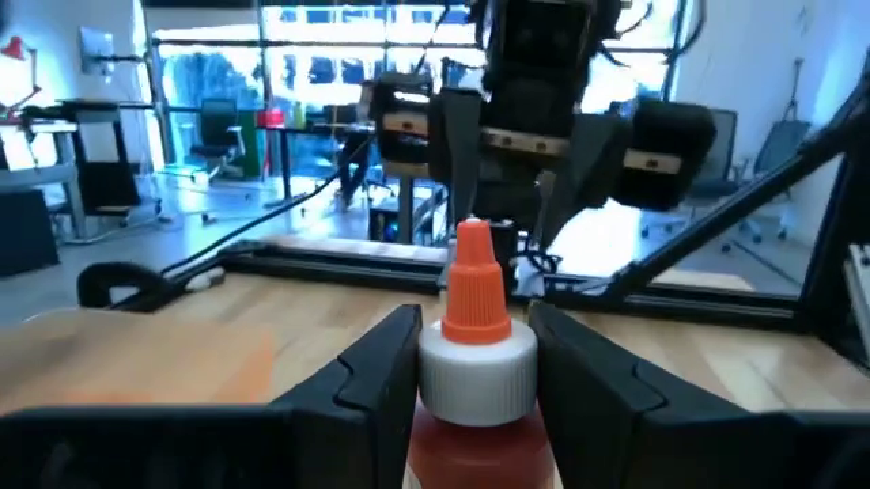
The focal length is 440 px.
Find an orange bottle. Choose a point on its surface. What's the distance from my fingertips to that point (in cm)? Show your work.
Where the fingertips would meet: at (478, 326), depth ≈ 11.0 cm
Orange bottle: at (479, 448), depth ≈ 8.8 cm
Ahead = object depth - fingertip depth = 8.8 - 11.0 = -2.2 cm
Right of the fingertips ≈ -0.2 cm
Down from the fingertips ≈ 2.1 cm
Distance = √(ahead² + right² + down²) = √((-2.2)² + (-0.2)² + 2.1²) = 3.0 cm
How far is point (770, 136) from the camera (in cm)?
351.4
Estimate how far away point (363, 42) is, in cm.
406.6
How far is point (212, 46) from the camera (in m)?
4.172
